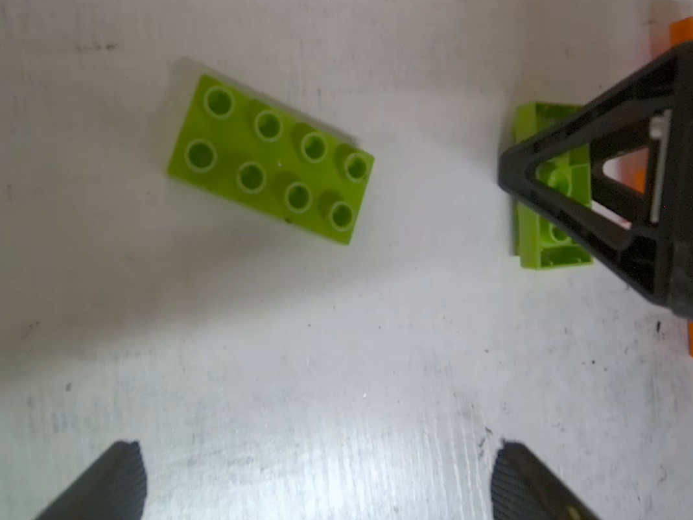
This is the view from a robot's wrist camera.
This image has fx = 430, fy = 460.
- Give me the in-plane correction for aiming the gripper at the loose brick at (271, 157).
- left by 15 mm; up by 42 mm
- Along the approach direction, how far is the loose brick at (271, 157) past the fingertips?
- 71 mm
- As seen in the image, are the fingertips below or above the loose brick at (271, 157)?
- below
